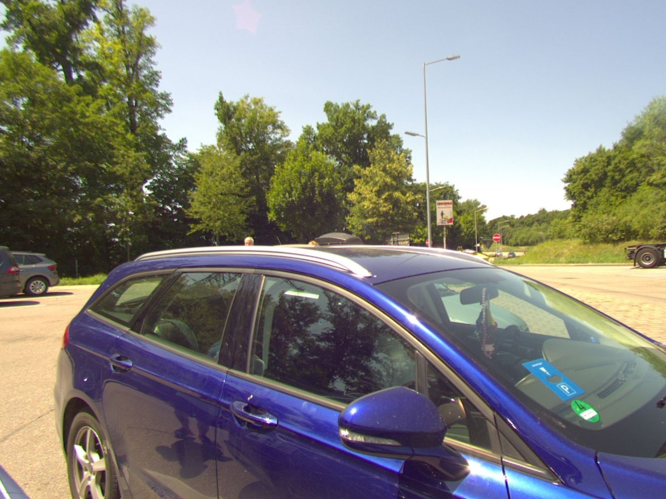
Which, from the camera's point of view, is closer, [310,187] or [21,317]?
[21,317]

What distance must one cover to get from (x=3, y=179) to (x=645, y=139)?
178 ft

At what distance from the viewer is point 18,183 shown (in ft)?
87.1

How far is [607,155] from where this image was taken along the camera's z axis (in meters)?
45.1

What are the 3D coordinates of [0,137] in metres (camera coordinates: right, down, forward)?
(-16.99, -5.59, 24.55)

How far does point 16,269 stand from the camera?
46.2 feet

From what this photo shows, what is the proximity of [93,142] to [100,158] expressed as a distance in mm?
3088

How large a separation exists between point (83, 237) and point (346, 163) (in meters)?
49.3

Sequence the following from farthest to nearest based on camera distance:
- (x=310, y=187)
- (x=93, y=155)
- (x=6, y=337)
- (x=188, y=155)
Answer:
(x=188, y=155), (x=310, y=187), (x=93, y=155), (x=6, y=337)

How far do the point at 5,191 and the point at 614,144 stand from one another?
5277cm

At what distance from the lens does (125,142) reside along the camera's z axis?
32129 mm

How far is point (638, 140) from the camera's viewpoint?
46195mm

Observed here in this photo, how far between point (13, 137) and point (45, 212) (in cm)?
445

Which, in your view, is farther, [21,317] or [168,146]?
[168,146]

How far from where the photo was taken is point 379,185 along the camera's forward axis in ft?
78.6

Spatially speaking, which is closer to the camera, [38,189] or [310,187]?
[38,189]

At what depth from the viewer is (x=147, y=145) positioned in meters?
36.5

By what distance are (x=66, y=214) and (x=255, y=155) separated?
24.8 meters

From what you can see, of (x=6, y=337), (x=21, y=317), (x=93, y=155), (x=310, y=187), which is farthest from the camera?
(x=310, y=187)

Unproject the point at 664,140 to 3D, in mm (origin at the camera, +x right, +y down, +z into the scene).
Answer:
(30900, -9819, 41062)

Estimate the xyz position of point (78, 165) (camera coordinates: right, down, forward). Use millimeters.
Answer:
(-14407, -4653, 26971)

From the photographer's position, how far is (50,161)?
25587 millimetres

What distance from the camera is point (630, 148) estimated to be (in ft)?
154
